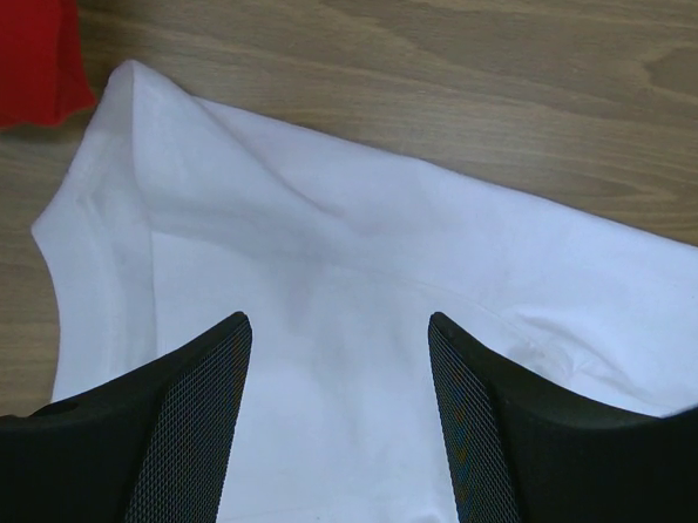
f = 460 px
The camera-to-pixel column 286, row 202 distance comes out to 23.8 cm.
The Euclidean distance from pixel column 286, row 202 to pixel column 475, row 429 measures 17.0 cm.
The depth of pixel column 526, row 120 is 25.5 cm.
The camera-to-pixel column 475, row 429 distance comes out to 9.2 cm.
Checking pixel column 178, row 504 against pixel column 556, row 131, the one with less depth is pixel column 178, row 504.
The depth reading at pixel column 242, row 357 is 13.8 cm.
